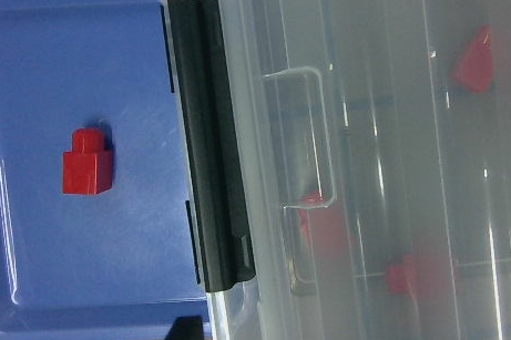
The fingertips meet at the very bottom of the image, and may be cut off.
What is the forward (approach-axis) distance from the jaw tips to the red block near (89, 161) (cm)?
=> ~29.0 centimeters.
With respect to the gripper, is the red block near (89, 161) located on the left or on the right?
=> Left.
